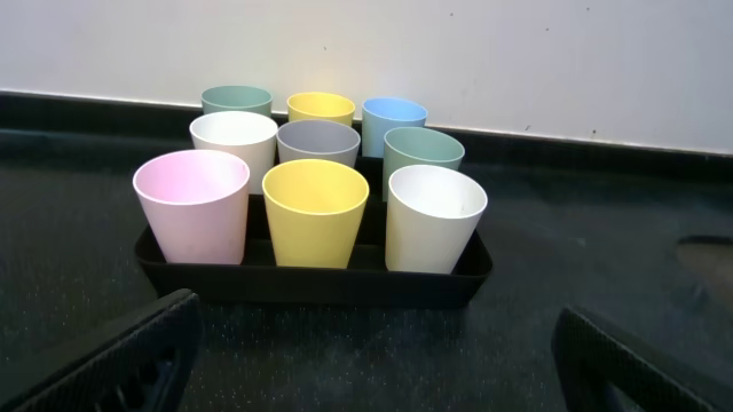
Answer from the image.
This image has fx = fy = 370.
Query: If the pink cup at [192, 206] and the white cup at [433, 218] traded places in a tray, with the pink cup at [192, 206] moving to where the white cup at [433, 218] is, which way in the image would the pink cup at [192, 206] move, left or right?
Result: Right
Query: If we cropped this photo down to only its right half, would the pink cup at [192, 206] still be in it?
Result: No
